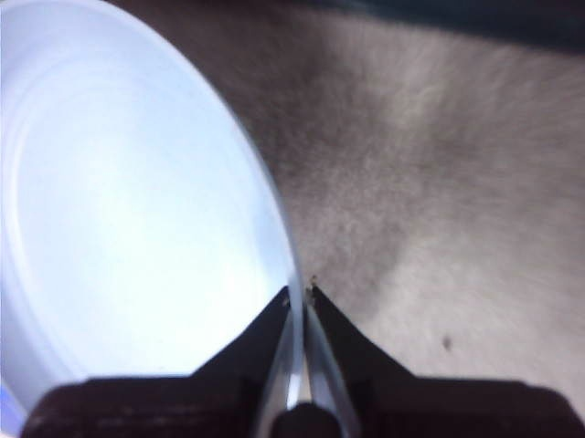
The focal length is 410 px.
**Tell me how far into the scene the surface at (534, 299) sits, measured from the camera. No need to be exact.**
16 cm or so.

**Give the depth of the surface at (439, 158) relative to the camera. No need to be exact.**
Close to 15 cm.

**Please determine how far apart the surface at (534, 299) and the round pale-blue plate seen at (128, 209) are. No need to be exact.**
My estimate is 16 cm.

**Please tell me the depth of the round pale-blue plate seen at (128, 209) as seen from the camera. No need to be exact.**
Approximately 17 cm.

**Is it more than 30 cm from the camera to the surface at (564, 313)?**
no

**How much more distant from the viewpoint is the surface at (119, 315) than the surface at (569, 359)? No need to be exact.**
Something like 3 cm.

